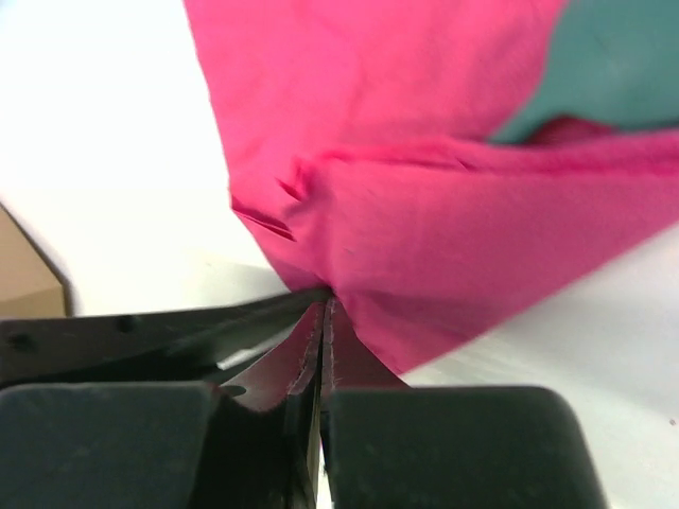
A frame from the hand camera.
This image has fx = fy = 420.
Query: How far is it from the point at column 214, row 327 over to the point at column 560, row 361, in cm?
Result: 12.3
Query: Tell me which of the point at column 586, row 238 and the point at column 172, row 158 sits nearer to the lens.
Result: point at column 586, row 238
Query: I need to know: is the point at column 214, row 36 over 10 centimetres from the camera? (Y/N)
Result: Y
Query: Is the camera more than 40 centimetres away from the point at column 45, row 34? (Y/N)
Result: N
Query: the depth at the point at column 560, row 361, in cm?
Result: 13.3
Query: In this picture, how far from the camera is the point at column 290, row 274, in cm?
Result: 19.0
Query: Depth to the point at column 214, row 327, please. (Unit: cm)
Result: 16.3
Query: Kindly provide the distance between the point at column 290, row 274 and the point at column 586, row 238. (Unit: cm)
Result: 12.3
